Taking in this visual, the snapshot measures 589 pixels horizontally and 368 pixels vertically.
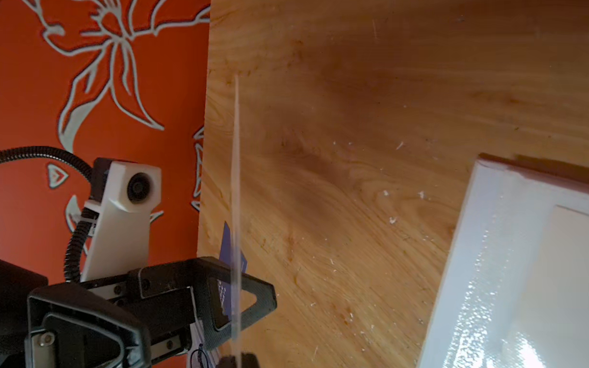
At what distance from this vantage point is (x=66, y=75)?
49.7 centimetres

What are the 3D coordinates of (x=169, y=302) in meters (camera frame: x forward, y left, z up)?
(0.228, 0.095, -0.083)

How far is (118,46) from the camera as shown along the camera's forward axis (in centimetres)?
52.9

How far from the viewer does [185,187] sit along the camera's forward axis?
26.17 inches

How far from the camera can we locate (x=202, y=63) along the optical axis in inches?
24.11

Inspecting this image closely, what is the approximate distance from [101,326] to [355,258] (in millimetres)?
187

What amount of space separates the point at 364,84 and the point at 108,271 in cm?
22.9

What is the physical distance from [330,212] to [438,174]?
0.10m

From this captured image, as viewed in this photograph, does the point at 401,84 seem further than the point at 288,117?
No

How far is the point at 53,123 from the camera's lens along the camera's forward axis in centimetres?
50.4

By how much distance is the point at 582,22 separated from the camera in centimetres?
15.7

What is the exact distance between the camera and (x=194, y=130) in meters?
0.64

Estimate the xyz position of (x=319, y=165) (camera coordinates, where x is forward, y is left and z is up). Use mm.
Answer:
(305, -20, 16)

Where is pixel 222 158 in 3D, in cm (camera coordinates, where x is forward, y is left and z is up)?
(52.6, 12.3, 3.9)

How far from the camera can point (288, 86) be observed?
0.35 meters

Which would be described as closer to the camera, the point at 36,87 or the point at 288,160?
the point at 288,160

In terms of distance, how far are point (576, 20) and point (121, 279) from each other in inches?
10.89

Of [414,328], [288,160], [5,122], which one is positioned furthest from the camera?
[5,122]

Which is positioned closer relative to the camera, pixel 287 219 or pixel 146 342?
pixel 146 342

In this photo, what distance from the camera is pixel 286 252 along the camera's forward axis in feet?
1.18

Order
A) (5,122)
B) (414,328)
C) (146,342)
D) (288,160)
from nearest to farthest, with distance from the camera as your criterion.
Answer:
(146,342), (414,328), (288,160), (5,122)

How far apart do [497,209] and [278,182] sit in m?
0.23

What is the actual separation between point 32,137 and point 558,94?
653 mm
